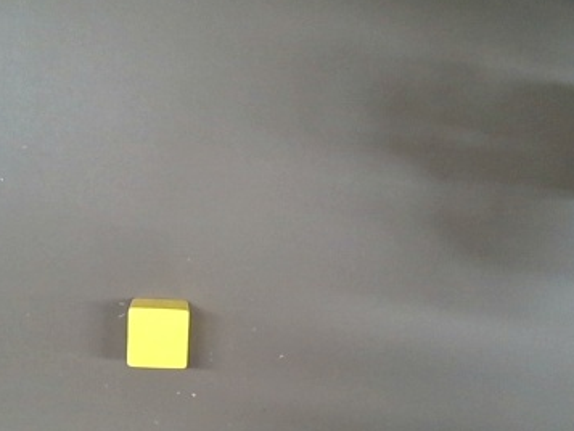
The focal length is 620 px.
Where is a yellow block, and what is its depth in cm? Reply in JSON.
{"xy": [158, 324], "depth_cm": 50.7}
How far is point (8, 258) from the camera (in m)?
0.550
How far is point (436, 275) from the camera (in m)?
0.559
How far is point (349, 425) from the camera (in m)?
0.573
